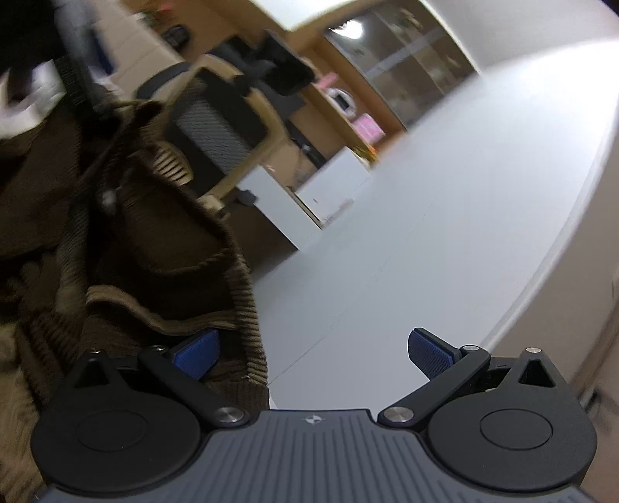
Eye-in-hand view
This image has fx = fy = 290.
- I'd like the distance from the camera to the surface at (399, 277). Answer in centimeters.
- 67.1 centimeters
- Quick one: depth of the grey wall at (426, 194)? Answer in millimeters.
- 887 millimeters
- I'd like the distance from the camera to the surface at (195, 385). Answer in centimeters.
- 6.8 centimeters
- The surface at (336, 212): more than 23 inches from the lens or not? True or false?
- true
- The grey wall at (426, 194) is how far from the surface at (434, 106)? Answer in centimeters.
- 128.3 centimeters
